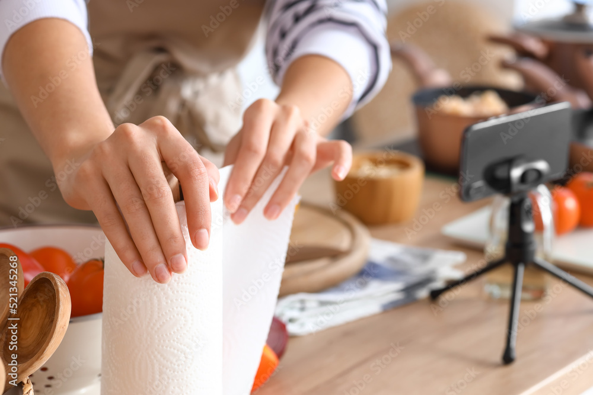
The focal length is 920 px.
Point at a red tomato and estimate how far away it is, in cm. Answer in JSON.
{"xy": [86, 288], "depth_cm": 79.1}
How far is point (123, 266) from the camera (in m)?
0.730
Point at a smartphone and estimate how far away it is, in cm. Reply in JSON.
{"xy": [515, 151], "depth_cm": 97.0}
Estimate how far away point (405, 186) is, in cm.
123.3
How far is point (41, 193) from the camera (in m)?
1.162
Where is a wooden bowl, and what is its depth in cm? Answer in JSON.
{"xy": [382, 187], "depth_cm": 122.9}
